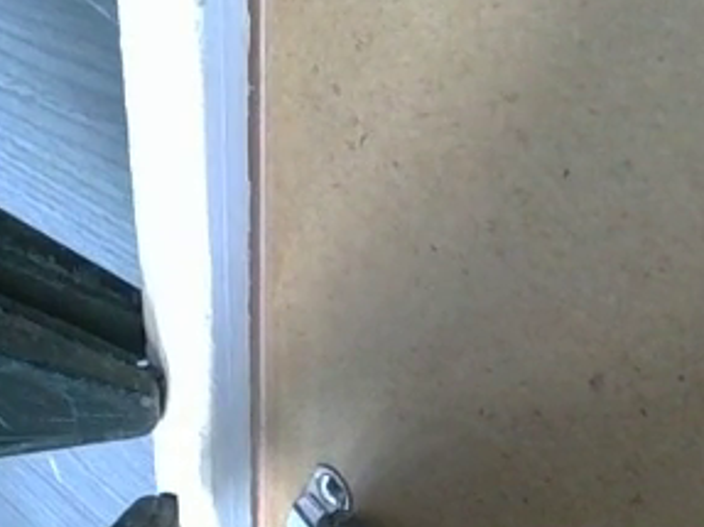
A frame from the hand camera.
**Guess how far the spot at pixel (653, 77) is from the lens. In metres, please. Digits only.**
0.089

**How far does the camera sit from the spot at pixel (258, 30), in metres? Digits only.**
0.124

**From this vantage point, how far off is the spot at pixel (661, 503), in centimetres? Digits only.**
10.2

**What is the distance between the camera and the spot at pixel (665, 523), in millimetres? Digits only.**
102

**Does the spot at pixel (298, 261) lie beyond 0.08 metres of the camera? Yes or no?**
Yes

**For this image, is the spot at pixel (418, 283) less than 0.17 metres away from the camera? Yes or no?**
Yes

